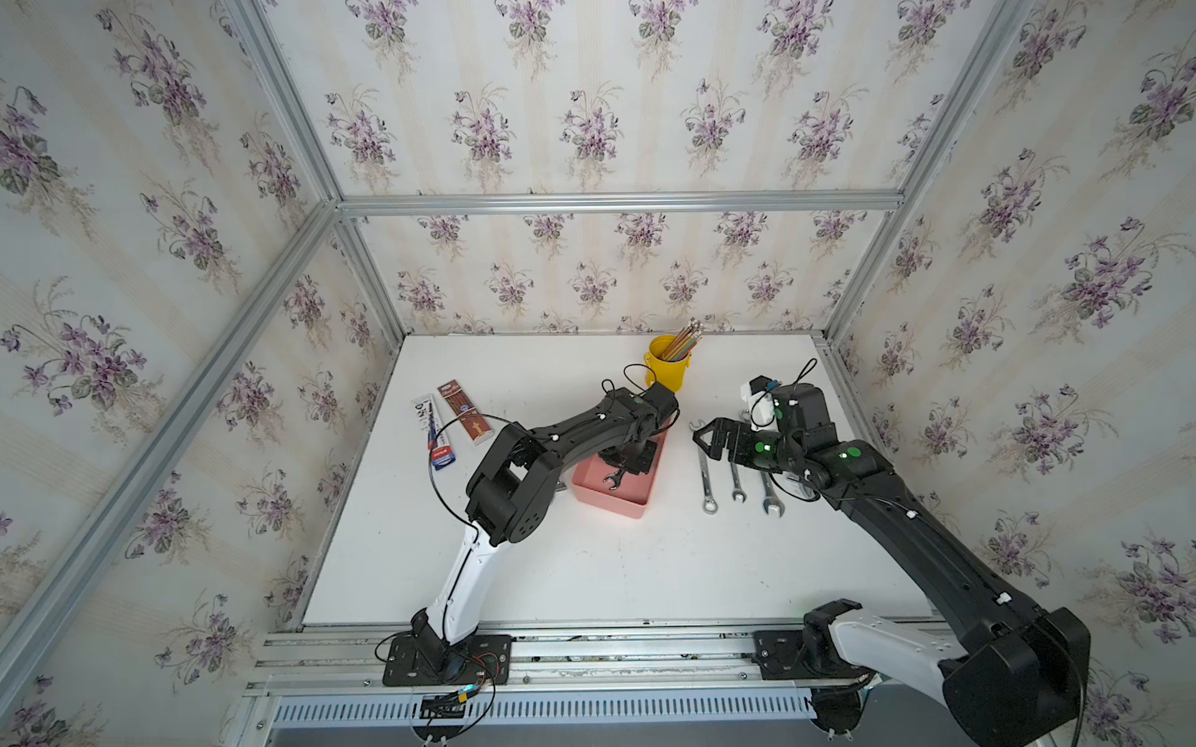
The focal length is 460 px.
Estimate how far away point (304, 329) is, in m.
0.890
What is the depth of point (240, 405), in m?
0.731
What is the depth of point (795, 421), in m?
0.613
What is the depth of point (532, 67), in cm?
80.4
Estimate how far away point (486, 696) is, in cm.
70.6
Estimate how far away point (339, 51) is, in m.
0.772
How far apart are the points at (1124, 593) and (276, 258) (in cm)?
136.6
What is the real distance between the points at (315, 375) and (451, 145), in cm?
53.5
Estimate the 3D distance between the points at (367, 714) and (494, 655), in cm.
20.2
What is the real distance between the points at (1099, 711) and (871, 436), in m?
0.557
